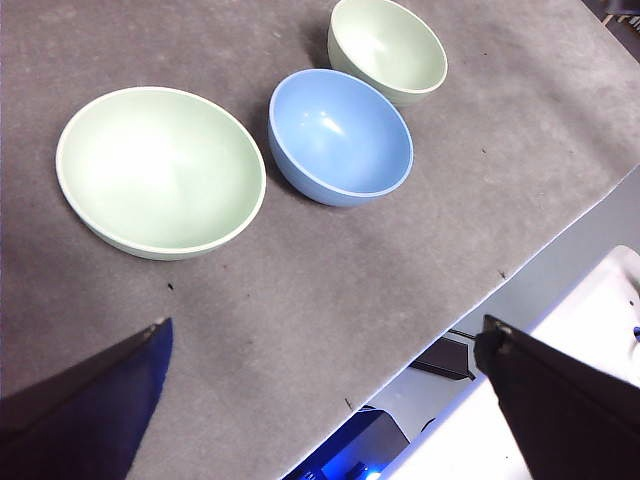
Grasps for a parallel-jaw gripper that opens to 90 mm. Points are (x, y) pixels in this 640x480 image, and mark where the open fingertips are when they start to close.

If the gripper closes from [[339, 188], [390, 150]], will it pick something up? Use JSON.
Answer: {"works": false, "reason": "too_narrow"}

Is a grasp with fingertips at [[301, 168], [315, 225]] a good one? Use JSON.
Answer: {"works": false, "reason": "slips"}

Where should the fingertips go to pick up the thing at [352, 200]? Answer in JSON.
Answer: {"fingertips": [[291, 217], [323, 176]]}

